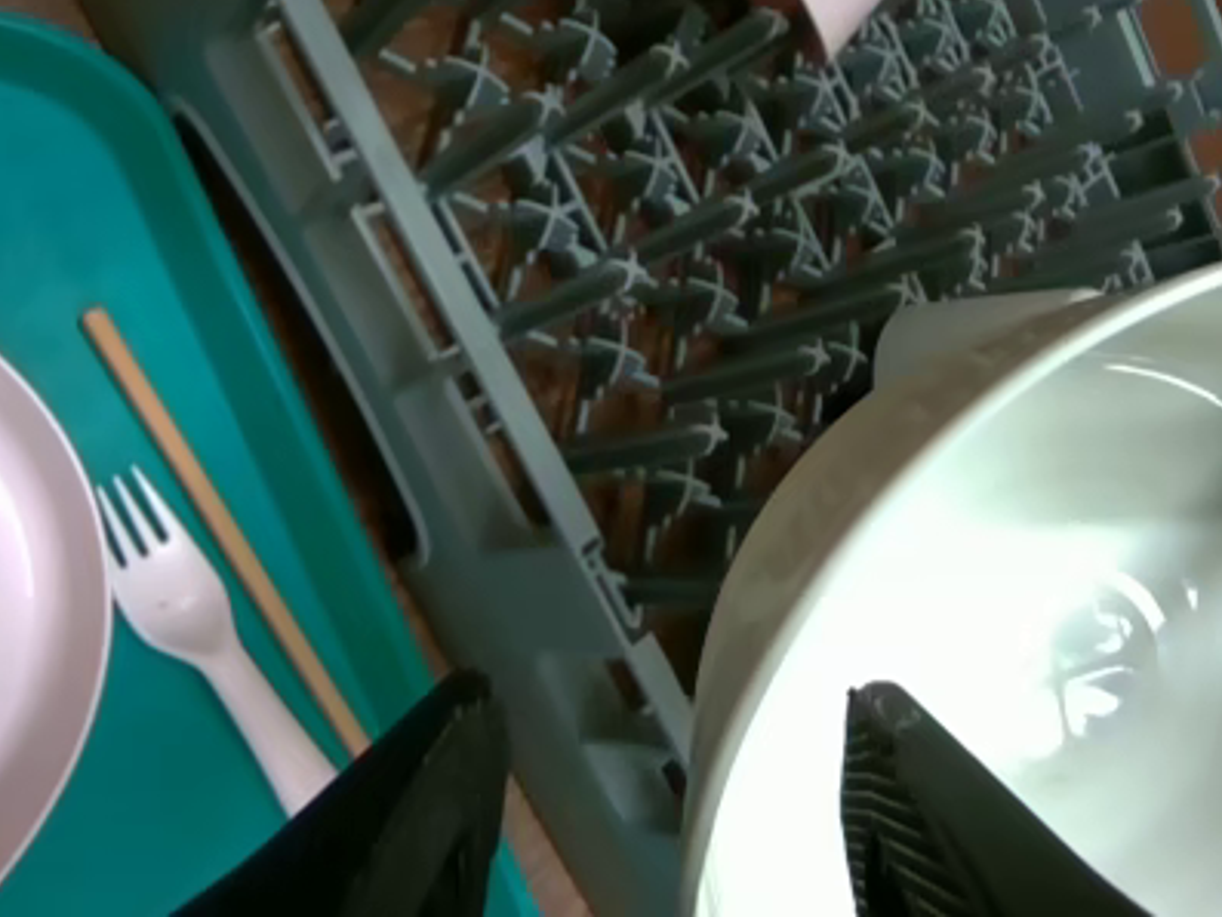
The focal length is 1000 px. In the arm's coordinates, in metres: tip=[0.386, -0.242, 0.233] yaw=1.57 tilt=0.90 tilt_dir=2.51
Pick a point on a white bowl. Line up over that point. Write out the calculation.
White bowl: pixel (1205, 518)
Spot straight below the gripper: (180, 632)
Error right in the picture ≈ 0.083 m
Error up in the picture ≈ 0.022 m
Picture right, in the arm's axes = (cos(yaw), sin(yaw)) = (cos(1.57), sin(1.57)) = (0.001, 1.000)
Picture up, in the arm's axes = (-sin(yaw), cos(yaw)) = (-1.000, 0.001)
Move = error right × picture right + error up × picture up = 0.083 × (0.001, 1.000) + 0.022 × (-1.000, 0.001) = (-0.022, 0.083) m
New position = tip + move = (0.386, -0.242) + (-0.022, 0.083) = (0.364, -0.159) m
Length of the move = √((-0.022)² + 0.083²) = 0.086 m
Lined up before moving (within 0.02 m)? 0.086 ≥ 0.02, so no
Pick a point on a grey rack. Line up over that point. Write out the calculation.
Grey rack: pixel (601, 275)
Spot straight below the gripper: (180, 632)
Error right in the picture ≈ 0.087 m
Error up in the picture ≈ 0.101 m
Picture right, in the arm's axes = (cos(yaw), sin(yaw)) = (cos(1.57), sin(1.57)) = (0.001, 1.000)
Picture up, in the arm's axes = (-sin(yaw), cos(yaw)) = (-1.000, 0.001)
Move = error right × picture right + error up × picture up = 0.087 × (0.001, 1.000) + 0.101 × (-1.000, 0.001) = (-0.101, 0.087) m
New position = tip + move = (0.386, -0.242) + (-0.101, 0.087) = (0.285, -0.155) m
Length of the move = √((-0.101)² + 0.087²) = 0.133 m
Lined up before moving (within 0.02 m)? 0.133 ≥ 0.02, so no
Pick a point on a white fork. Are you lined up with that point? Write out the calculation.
White fork: pixel (170, 595)
Spot straight below the gripper: (180, 632)
Error right in the picture ≈ -0.003 m
Error up in the picture ≈ 0.010 m
Picture right, in the arm's axes = (cos(yaw), sin(yaw)) = (cos(1.57), sin(1.57)) = (0.001, 1.000)
Picture up, in the arm's axes = (-sin(yaw), cos(yaw)) = (-1.000, 0.001)
Move = error right × picture right + error up × picture up = -0.003 × (0.001, 1.000) + 0.010 × (-1.000, 0.001) = (-0.010, -0.003) m
New position = tip + move = (0.386, -0.242) + (-0.010, -0.003) = (0.376, -0.245) m
Length of the move = √((-0.010)² + (-0.003)²) = 0.010 m
Lined up (within 0.02 m)? 0.010 < 0.02, so yes
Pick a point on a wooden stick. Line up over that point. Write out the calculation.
Wooden stick: pixel (96, 321)
Spot straight below the gripper: (180, 632)
Error right in the picture ≈ -0.030 m
Error up in the picture ≈ 0.084 m
Picture right, in the arm's axes = (cos(yaw), sin(yaw)) = (cos(1.57), sin(1.57)) = (0.001, 1.000)
Picture up, in the arm's axes = (-sin(yaw), cos(yaw)) = (-1.000, 0.001)
Move = error right × picture right + error up × picture up = -0.030 × (0.001, 1.000) + 0.084 × (-1.000, 0.001) = (-0.084, -0.030) m
New position = tip + move = (0.386, -0.242) + (-0.084, -0.030) = (0.302, -0.272) m
Length of the move = √((-0.084)² + (-0.030)²) = 0.089 m
Lined up before moving (within 0.02 m)? 0.089 ≥ 0.02, so no
